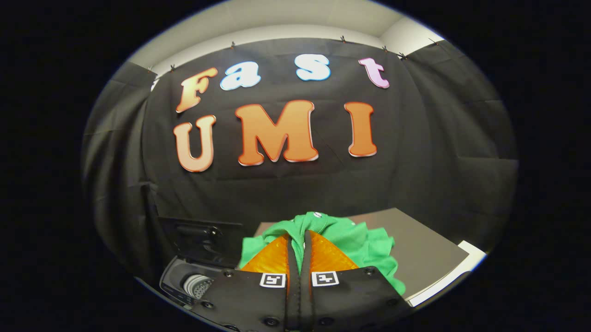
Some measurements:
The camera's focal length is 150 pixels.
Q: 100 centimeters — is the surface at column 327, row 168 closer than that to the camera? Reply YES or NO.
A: YES
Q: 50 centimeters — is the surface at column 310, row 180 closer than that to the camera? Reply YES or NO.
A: NO
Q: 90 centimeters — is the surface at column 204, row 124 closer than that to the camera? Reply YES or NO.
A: YES
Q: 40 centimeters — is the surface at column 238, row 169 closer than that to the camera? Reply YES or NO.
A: NO
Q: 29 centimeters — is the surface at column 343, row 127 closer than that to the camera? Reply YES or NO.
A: NO
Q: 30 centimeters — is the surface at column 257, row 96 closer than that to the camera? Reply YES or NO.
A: NO
